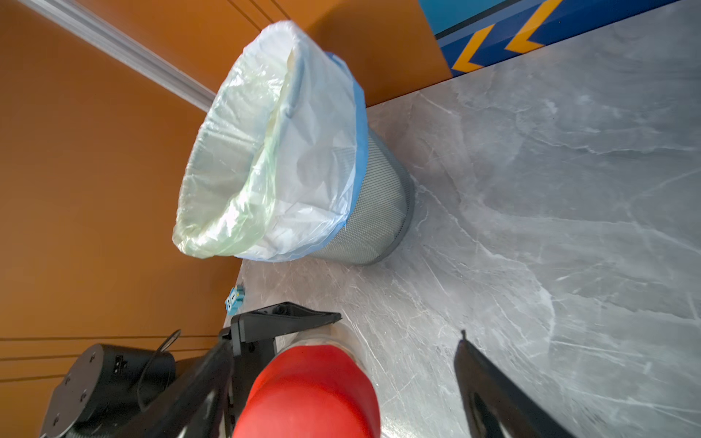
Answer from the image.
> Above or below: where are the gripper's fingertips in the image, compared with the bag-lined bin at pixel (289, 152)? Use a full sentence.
In the image, the gripper's fingertips are below the bag-lined bin at pixel (289, 152).
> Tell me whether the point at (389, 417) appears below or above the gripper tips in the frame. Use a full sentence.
The point at (389, 417) appears below the gripper tips in the frame.
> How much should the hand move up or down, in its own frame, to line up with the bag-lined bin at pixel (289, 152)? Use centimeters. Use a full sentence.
In the tool frame, the vertical correction needed to align with the bag-lined bin at pixel (289, 152) is 4 centimeters up.
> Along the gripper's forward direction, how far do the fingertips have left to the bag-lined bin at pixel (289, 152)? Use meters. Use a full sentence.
Counting only the direction the gripper points, the bag-lined bin at pixel (289, 152) is ahead of the jaw tips by 0.15 meters.
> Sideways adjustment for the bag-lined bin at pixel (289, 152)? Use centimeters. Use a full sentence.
The arm's lateral step to align the jaws with the bag-lined bin at pixel (289, 152) is 5 centimeters left.
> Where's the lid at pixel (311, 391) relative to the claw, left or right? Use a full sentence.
From the hand's current position, the lid at pixel (311, 391) is to the left.
